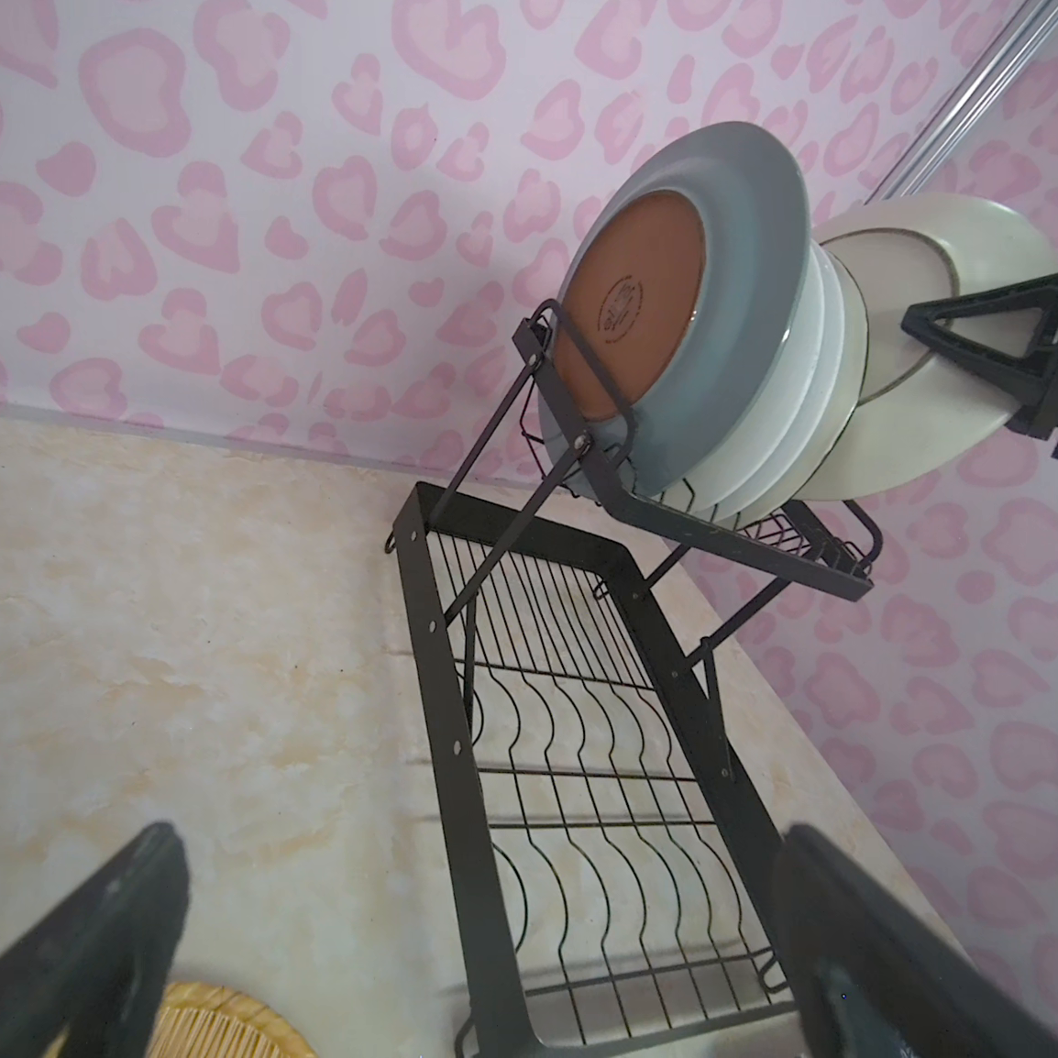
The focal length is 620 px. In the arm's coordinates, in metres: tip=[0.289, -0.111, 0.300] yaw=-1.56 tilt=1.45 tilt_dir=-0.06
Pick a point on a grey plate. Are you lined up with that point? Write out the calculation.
Grey plate: pixel (727, 166)
Going straight down, the gripper lands: below the image
Error right in the image ~ 0.106 m
Error up in the image ~ 0.329 m
Image right, in the arm's axes = (cos(yaw), sin(yaw)) = (cos(-1.56), sin(-1.56)) = (0.011, -1.000)
Image up, in the arm's axes = (-sin(yaw), cos(yaw)) = (1.000, 0.011)
Move = error right * image right + error up * image up = 0.106 * (0.011, -1.000) + 0.329 * (1.000, 0.011) = (0.330, -0.102) m
Goal = tip + move = (0.289, -0.111) + (0.330, -0.102) = (0.619, -0.213) m
Length of the move = sqrt(0.330**2 + (-0.102)**2) = 0.345 m
Lined up (within 0.02 m)? 0.345 >= 0.02, so no
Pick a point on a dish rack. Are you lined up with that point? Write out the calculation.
Dish rack: pixel (611, 834)
Going straight down, the gripper lands: below the image
Error right in the image ~ 0.275 m
Error up in the image ~ 0.206 m
Image right, in the arm's axes = (cos(yaw), sin(yaw)) = (cos(-1.56), sin(-1.56)) = (0.011, -1.000)
Image up, in the arm's axes = (-sin(yaw), cos(yaw)) = (1.000, 0.011)
Move = error right * image right + error up * image up = 0.275 * (0.011, -1.000) + 0.206 * (1.000, 0.011) = (0.209, -0.273) m
Goal = tip + move = (0.289, -0.111) + (0.209, -0.273) = (0.498, -0.384) m
Length of the move = sqrt(0.209**2 + (-0.273)**2) = 0.344 m
Lined up (within 0.02 m)? 0.344 >= 0.02, so no
